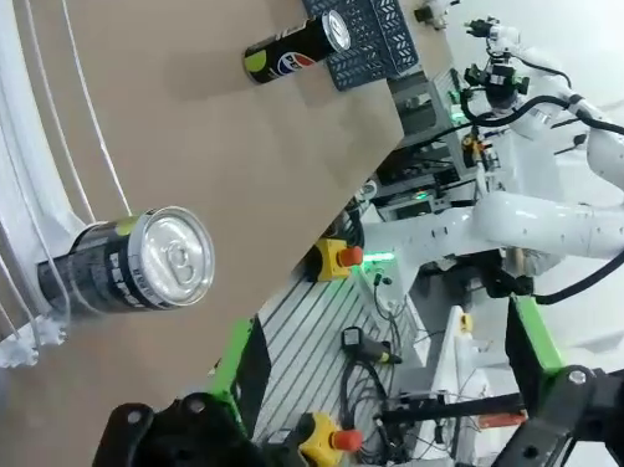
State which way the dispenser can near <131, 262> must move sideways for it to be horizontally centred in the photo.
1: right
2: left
1
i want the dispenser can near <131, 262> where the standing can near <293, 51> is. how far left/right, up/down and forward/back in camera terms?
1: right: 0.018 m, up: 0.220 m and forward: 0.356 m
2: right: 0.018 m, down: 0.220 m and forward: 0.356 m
1
